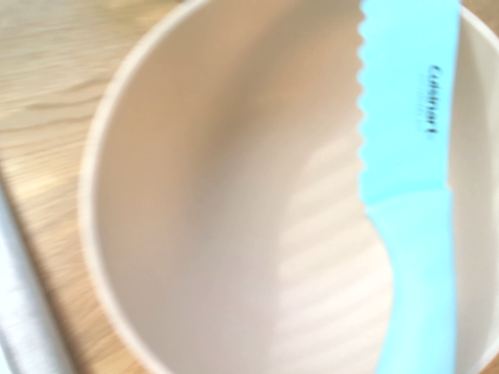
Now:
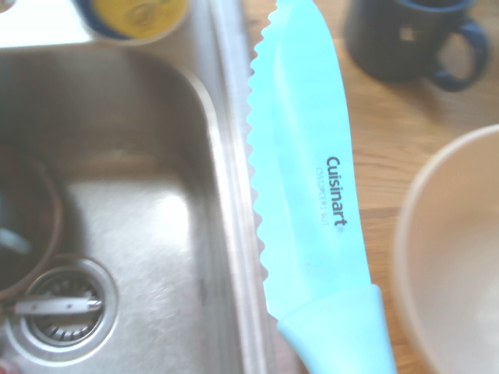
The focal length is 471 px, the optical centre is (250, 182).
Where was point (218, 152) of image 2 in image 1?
out of view
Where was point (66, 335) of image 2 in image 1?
out of view
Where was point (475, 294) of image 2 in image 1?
[276, 207]
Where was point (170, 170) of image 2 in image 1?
out of view
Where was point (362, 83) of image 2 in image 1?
out of view
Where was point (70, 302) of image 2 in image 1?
out of view
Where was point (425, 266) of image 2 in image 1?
[194, 205]
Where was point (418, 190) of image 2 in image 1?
[101, 133]
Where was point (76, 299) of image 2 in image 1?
out of view
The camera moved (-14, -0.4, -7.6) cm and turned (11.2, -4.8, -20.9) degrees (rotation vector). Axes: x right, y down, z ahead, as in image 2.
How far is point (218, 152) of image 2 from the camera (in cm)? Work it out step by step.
In image 1: out of view, so can't triangulate
Depth: about 35.6 cm
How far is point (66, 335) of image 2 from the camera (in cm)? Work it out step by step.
In image 1: out of view, so can't triangulate
Depth: about 48.5 cm
